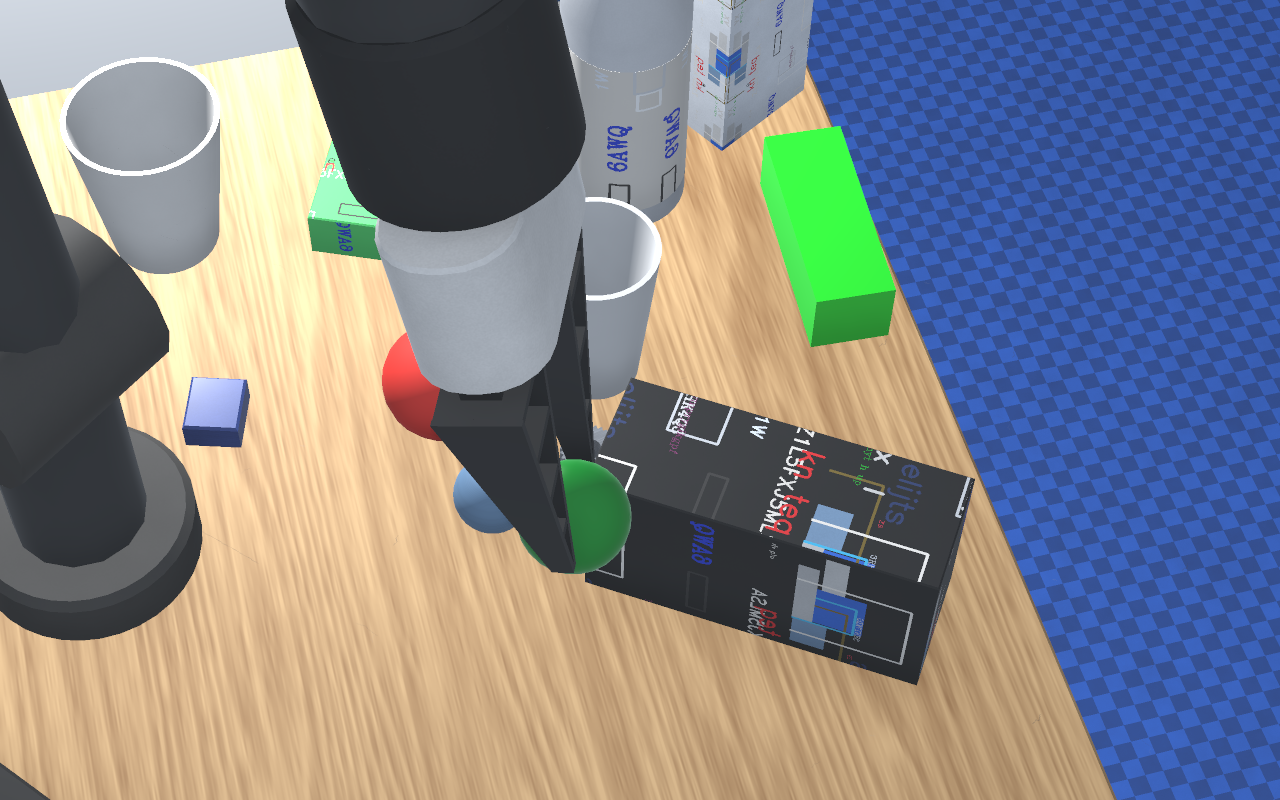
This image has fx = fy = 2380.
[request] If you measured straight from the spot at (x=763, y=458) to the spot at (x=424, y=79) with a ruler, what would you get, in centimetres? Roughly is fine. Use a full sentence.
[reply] distance from the spot at (x=763, y=458) to the spot at (x=424, y=79) is roughly 53cm
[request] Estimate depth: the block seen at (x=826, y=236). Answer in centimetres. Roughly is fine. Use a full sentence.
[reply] The block seen at (x=826, y=236) sits 127cm from the camera.
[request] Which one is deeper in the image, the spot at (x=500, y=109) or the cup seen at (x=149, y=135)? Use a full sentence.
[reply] Between the cup seen at (x=149, y=135) and the spot at (x=500, y=109), the one lying at greater depth is the cup seen at (x=149, y=135).
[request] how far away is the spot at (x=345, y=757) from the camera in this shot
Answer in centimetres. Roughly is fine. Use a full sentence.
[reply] The distance from the camera to the spot at (x=345, y=757) is 113cm.
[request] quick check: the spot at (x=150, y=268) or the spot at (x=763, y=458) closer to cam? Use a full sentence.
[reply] Looking at the spot at (x=150, y=268) and the spot at (x=763, y=458), the camera sits closer to the spot at (x=763, y=458).
